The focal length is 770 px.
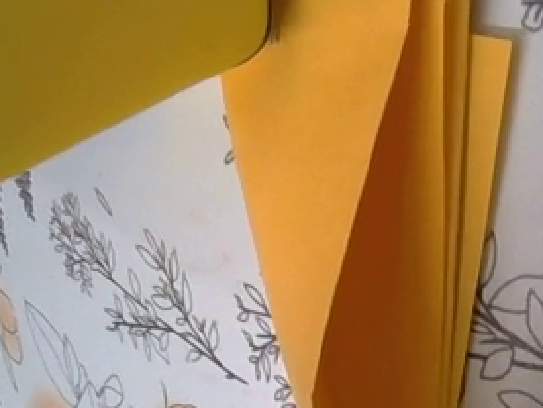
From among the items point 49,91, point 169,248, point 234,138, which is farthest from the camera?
point 169,248

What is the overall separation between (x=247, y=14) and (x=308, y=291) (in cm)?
3.1

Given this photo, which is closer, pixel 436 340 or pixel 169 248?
pixel 436 340

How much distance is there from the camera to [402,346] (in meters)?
0.080

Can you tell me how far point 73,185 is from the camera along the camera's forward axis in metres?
0.140

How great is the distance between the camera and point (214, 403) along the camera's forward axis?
0.387ft

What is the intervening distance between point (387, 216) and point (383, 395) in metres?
0.020

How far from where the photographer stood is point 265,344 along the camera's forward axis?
10.5 centimetres

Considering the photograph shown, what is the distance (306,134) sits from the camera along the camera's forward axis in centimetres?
8.4

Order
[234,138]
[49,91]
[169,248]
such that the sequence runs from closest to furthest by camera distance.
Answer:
[49,91] < [234,138] < [169,248]

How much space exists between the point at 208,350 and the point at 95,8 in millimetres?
61

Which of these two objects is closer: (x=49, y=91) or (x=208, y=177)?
(x=49, y=91)

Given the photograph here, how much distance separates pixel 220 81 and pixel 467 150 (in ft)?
0.132

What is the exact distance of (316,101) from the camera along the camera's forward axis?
8.2cm

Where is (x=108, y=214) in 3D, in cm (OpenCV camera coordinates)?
(-2.7, 0.2, 13.3)

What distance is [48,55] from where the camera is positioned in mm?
68

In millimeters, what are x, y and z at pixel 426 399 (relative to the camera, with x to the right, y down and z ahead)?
(17, 21, 80)

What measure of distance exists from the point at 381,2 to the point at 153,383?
83 mm

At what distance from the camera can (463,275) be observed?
0.076 meters

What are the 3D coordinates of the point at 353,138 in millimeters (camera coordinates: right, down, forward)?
(8, -7, 79)

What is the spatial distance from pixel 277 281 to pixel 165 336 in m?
0.041

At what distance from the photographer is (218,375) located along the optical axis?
0.116m

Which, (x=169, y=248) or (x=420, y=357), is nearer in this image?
(x=420, y=357)
